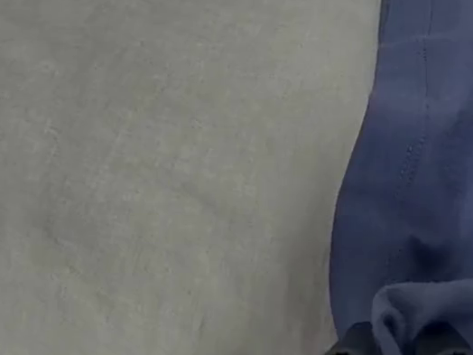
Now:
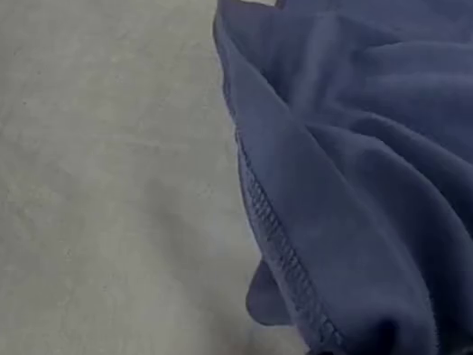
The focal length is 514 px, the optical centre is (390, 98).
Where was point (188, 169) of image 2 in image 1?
out of view
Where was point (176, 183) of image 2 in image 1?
[353, 6]
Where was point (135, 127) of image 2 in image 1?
out of view
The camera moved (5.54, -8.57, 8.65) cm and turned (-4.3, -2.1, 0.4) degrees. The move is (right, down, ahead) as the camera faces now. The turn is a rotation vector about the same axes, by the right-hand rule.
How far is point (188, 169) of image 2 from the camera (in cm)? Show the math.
Match in image 1: out of view, so can't triangulate
Depth ≈ 14.8 cm
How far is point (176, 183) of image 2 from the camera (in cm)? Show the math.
Match in image 1: (353, 6)
Lens distortion: too large to triangulate
Depth ≈ 14.5 cm
